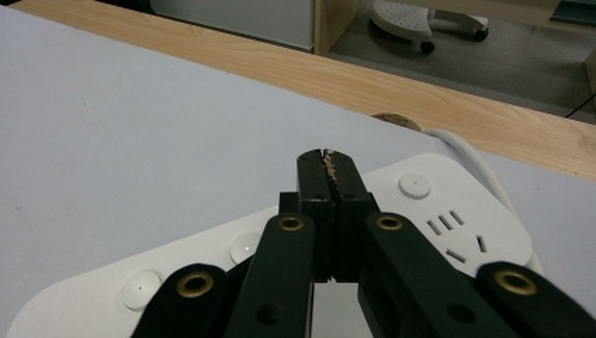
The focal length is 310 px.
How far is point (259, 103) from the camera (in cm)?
24.2
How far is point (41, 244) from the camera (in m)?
0.164
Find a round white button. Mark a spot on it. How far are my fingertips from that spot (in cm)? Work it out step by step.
Where the fingertips would meet: at (321, 186), depth ≈ 11.2 cm
Round white button: at (415, 185), depth ≈ 14.6 cm
Forward = object depth − fingertip depth = 14.6 − 11.2 = 3.4 cm
Right of the fingertips ≈ 4.7 cm
Down from the fingertips ≈ 0.1 cm
Straight-line distance = √(forward² + right² + down²) = √(3.4² + 4.7² + 0.1²) = 5.8 cm
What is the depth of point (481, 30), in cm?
162.2
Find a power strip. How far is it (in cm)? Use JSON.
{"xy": [90, 306], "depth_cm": 11.3}
